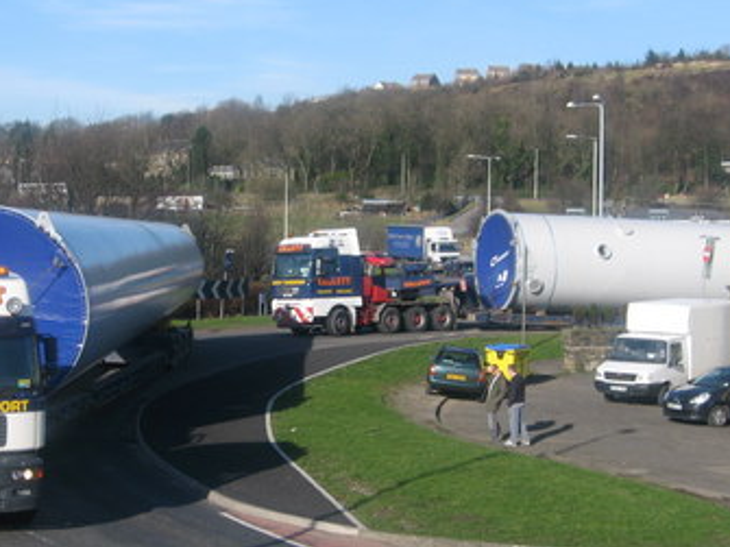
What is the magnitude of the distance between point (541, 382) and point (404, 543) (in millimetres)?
23496

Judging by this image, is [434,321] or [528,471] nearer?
[528,471]

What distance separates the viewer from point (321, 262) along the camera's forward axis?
46.9 m

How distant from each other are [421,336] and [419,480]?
27.2 m

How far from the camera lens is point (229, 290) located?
58.1 meters

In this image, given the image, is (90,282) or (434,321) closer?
(90,282)

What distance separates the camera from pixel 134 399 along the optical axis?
3148 cm

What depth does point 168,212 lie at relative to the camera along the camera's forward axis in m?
64.7

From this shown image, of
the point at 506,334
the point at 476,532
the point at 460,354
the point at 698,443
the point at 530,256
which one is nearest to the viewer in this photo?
the point at 476,532

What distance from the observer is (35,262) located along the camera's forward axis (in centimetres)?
2072

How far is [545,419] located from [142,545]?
17.5m

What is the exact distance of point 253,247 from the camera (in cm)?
6724

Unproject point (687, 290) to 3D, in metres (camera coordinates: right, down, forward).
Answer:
(11.82, 0.63, 47.68)

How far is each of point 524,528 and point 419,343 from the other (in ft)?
89.7

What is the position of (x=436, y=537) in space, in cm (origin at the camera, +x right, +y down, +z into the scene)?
(98, 360, 1767)

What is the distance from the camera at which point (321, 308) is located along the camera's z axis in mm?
47473

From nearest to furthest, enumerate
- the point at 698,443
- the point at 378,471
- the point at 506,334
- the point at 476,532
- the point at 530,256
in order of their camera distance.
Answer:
the point at 476,532 < the point at 378,471 < the point at 698,443 < the point at 530,256 < the point at 506,334

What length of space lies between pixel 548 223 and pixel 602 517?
25.1 meters

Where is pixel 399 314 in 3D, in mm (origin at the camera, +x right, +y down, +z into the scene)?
(1342, 1606, 49980)

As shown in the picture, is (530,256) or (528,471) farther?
(530,256)

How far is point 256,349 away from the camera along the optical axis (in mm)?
43686

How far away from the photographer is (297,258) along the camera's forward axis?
154ft

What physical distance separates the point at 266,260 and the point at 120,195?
958 centimetres
